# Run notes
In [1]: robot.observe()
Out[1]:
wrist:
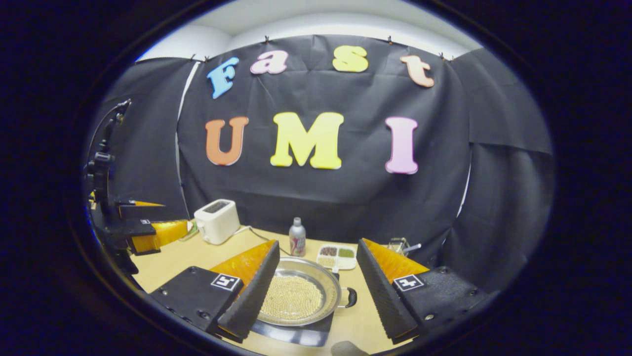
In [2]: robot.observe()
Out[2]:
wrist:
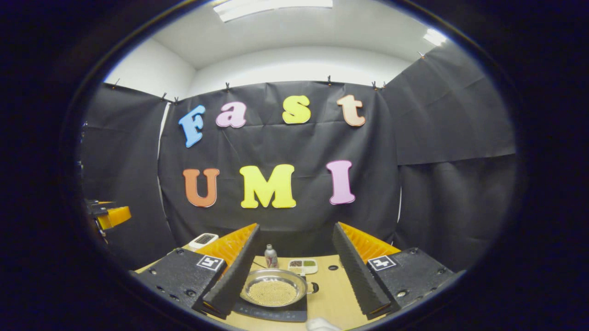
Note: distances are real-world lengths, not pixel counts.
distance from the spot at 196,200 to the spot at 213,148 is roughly 0.46 m
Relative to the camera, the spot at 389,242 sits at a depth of 0.77 m.
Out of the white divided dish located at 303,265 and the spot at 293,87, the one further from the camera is the spot at 293,87.
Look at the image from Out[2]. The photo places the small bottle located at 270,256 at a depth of 0.61 m.
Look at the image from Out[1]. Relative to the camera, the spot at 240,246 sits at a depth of 0.60 m.
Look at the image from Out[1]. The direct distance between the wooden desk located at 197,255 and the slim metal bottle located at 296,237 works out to 0.46 m.
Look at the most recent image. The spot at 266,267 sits 0.66 m from the camera.
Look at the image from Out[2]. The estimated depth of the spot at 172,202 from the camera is 0.87 m.
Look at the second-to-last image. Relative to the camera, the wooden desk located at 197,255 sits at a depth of 0.45 m.
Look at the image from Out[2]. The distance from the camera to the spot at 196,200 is 0.89 m.
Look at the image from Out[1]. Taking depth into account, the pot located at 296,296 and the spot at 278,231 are 0.57 m apart.
